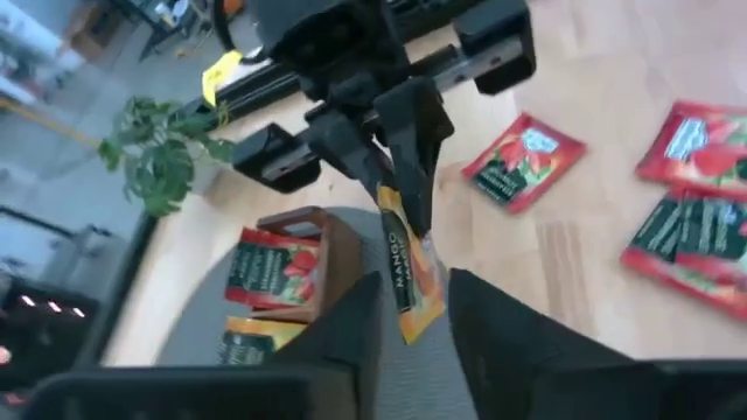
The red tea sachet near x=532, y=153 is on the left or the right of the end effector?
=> Right.
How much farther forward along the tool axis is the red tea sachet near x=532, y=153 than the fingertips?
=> 7.9 in.
